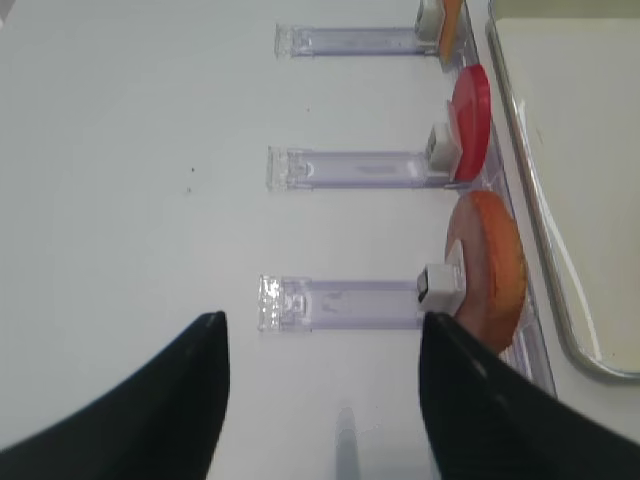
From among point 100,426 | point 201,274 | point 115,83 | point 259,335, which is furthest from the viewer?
point 115,83

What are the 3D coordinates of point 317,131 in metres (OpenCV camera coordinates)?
(-0.003, -0.074, 0.418)

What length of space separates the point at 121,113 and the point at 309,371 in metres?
0.277

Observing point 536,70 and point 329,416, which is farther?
point 536,70

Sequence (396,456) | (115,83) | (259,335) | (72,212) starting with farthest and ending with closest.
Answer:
(115,83) → (72,212) → (259,335) → (396,456)

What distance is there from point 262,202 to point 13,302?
186 millimetres

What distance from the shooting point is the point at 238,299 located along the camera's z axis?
0.341 meters

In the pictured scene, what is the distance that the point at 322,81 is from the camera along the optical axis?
1.471 ft

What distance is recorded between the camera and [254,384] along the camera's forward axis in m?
0.312

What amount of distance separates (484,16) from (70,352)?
46.5 cm

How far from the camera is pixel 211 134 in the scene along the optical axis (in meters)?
0.417

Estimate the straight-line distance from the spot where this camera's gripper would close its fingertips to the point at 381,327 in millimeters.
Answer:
217

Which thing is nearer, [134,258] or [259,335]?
[259,335]

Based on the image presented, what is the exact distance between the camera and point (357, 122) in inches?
16.65

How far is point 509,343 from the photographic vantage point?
0.262 m

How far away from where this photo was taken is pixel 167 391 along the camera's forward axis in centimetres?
8.1

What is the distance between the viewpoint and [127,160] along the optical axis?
0.404 meters

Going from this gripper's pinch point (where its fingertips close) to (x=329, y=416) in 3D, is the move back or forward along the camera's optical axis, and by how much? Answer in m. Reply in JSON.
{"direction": "forward", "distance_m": 0.180}

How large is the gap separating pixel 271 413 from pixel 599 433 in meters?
0.260

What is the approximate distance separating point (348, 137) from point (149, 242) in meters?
0.181

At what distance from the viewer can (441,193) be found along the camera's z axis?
1.266ft

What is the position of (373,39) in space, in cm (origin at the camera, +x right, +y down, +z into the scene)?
(5.0, -17.2, 47.4)

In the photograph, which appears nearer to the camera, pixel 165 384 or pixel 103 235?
pixel 165 384

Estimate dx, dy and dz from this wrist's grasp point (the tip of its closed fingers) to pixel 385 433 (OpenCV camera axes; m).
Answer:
(0.038, 0.101, 0.175)

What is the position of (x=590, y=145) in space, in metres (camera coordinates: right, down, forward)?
(0.222, -0.060, 0.407)

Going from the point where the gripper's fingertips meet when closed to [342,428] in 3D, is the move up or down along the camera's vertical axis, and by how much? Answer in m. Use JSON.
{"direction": "down", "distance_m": 0.099}

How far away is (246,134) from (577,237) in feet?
0.892
